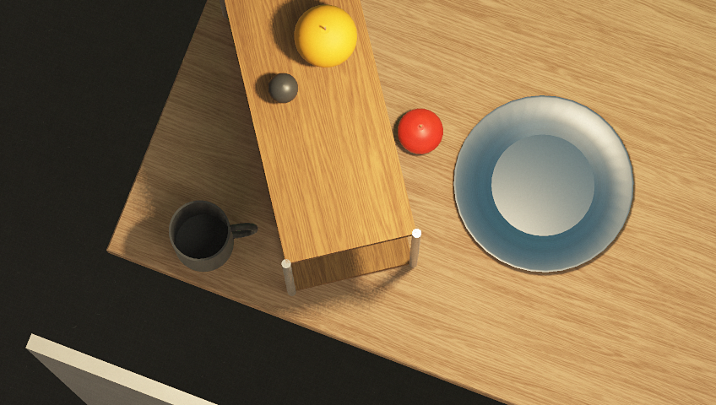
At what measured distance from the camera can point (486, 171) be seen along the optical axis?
12.276ft

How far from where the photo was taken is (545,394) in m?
3.696

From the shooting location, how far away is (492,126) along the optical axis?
147.43 inches

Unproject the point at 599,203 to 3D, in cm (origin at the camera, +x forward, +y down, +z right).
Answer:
(373.3, 0.2, 33.8)

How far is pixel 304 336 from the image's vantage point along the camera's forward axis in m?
4.558

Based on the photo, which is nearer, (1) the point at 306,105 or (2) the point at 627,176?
(1) the point at 306,105

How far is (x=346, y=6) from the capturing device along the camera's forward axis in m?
3.512

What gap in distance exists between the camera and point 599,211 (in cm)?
373.0

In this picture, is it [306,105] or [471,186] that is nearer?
[306,105]

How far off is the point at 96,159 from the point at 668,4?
1.229m

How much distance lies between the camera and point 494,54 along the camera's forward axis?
3777mm

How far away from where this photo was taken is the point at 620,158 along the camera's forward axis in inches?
147.05

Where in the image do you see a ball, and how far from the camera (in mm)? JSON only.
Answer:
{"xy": [283, 88], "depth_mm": 3453}

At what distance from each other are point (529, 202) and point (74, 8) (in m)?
1.224

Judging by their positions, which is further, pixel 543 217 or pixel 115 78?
pixel 115 78

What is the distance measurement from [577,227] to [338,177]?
1.394 ft

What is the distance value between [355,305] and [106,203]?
0.989 m

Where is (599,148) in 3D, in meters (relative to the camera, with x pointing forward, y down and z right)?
(3.743, -0.075, 0.339)
